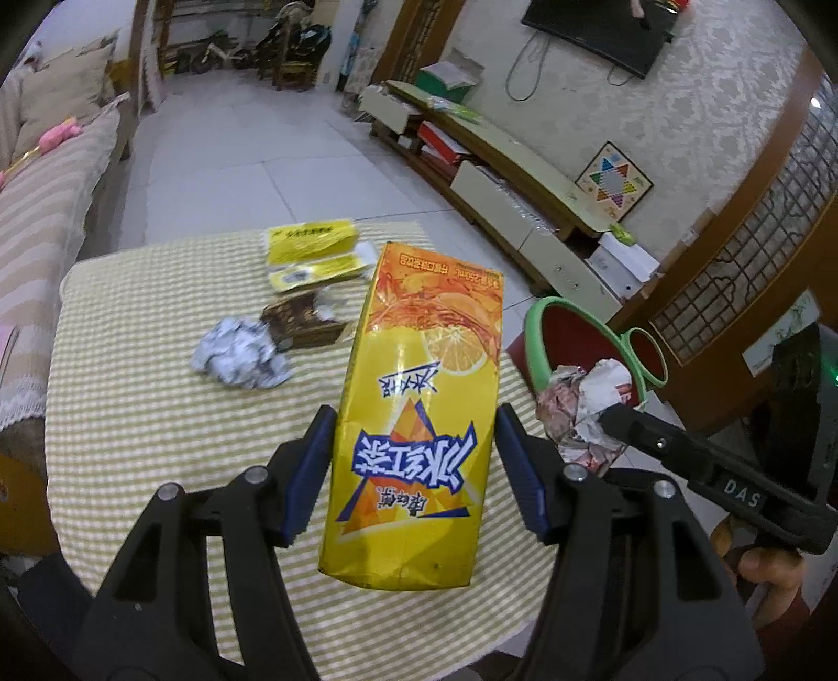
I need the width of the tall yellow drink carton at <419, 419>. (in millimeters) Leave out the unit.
54

